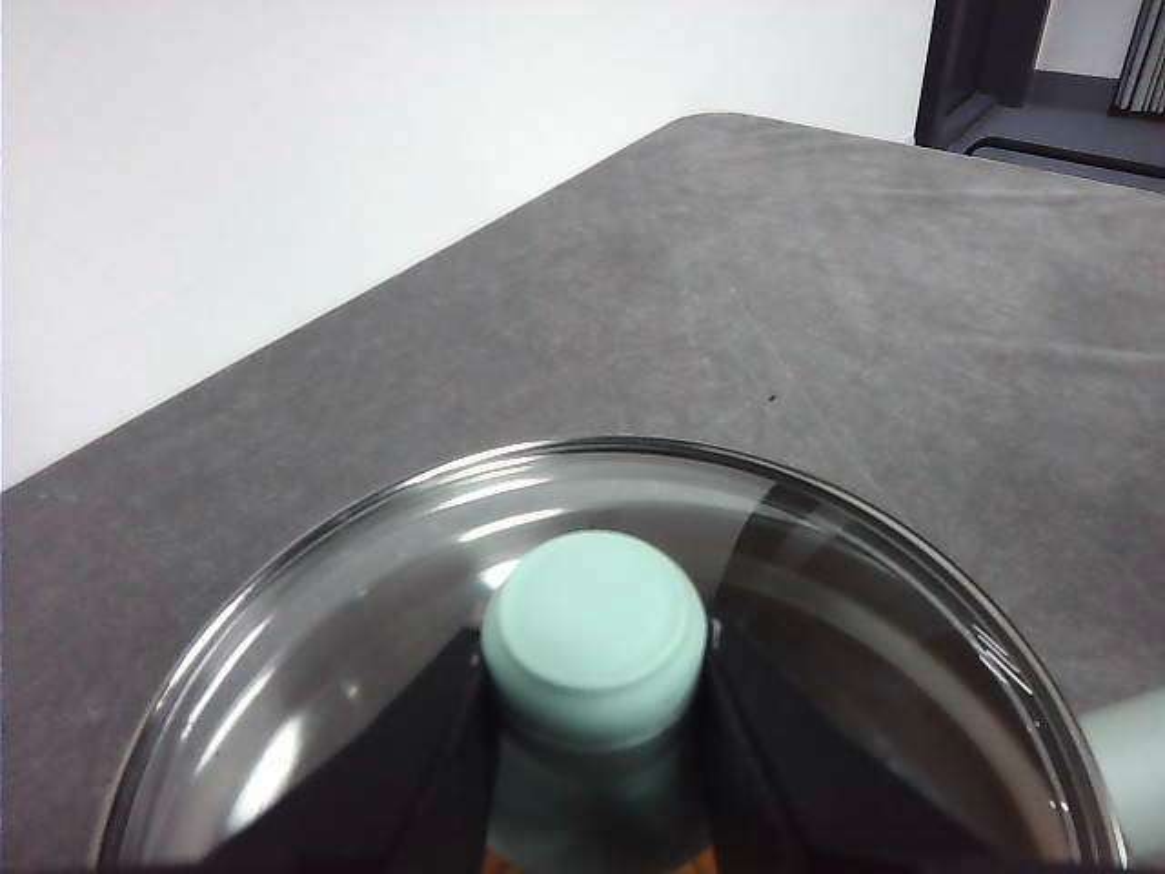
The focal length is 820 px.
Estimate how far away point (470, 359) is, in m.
0.495
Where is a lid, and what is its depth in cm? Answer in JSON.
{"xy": [876, 627], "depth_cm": 17.0}
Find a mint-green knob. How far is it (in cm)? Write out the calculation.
Location: (592, 629)
Opposite edges: (594, 530), (594, 751)
Apparent span = 751 - 530 = 221 px
Actual span ≈ 3.0 cm
Distance = focal length · actual span / apparent span = 820 · 3.0 / 221 = 11.1 cm
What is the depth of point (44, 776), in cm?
30.4
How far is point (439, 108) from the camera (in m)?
0.564
